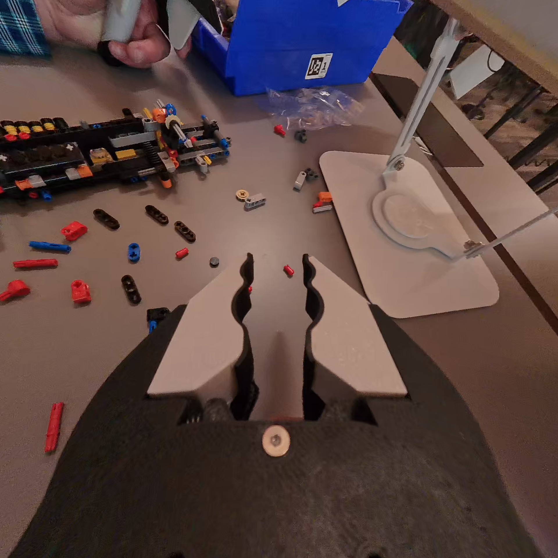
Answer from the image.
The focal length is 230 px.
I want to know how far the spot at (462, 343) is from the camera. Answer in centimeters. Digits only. 22.0
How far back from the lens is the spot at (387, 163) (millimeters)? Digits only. 289
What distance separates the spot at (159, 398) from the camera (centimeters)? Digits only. 6.1
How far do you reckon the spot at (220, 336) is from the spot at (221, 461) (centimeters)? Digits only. 3.7
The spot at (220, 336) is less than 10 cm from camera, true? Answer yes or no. yes
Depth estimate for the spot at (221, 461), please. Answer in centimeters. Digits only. 4.6
